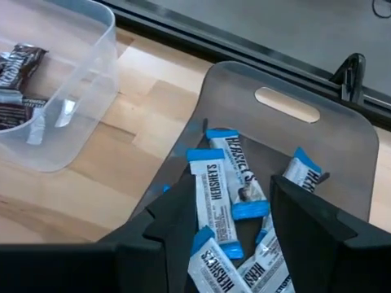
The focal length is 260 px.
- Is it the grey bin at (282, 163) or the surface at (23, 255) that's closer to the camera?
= surface at (23, 255)
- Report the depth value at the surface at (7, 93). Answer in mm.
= 250
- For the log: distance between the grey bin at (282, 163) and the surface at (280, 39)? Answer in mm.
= 1604
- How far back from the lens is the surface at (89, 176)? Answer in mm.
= 241
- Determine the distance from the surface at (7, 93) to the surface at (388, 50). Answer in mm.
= 2095
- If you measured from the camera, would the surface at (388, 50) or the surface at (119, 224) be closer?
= surface at (119, 224)
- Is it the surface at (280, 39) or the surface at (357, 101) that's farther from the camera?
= surface at (280, 39)
